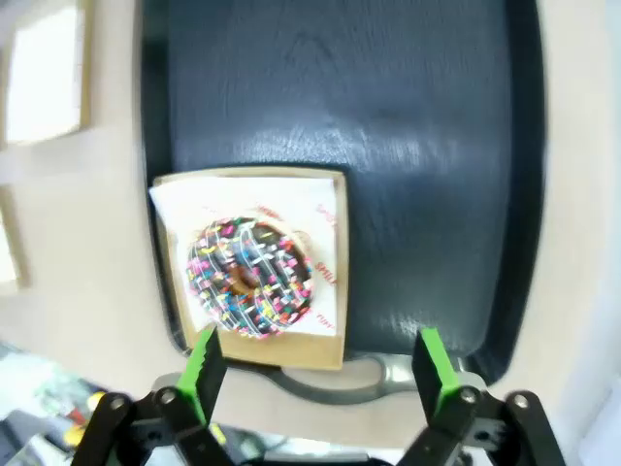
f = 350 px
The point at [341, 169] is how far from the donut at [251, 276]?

Roughly 9.6 cm

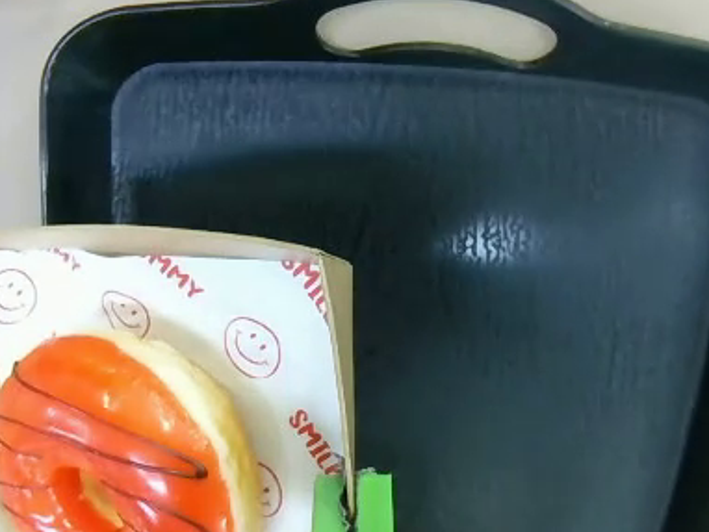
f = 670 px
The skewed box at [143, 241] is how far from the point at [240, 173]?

Roughly 9.6 cm

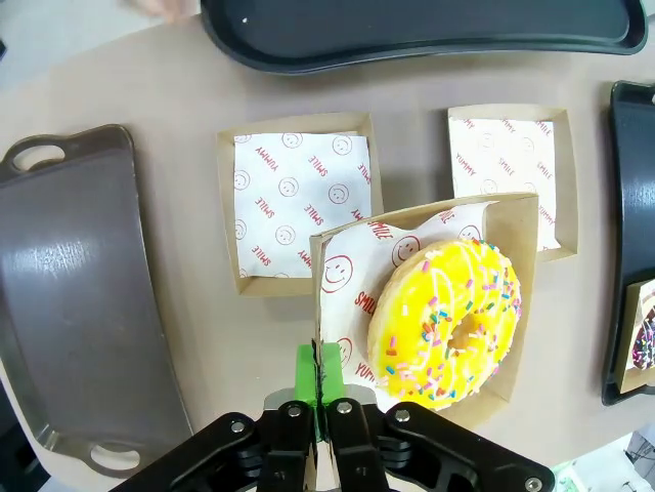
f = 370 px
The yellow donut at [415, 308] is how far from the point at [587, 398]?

Roughly 39.8 cm

